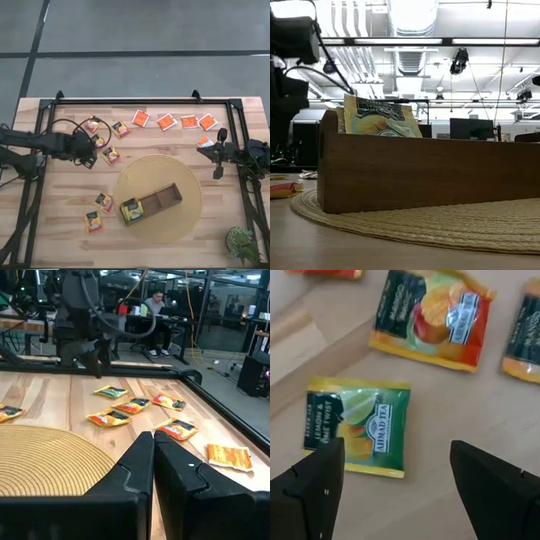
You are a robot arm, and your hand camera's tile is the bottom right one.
Q: Does the green-and-yellow sachet at <356, 426> appear on the left or right relative to the tool tip? Use a full sentence.
A: To grasp the green-and-yellow sachet at <356, 426>, the jaws have to slide left.
Q: Please report the distance between the lens and the green-and-yellow sachet at <356, 426>. Use a full sentence.
A: Seen from the camera, the green-and-yellow sachet at <356, 426> lies at a depth of 6.8 in.
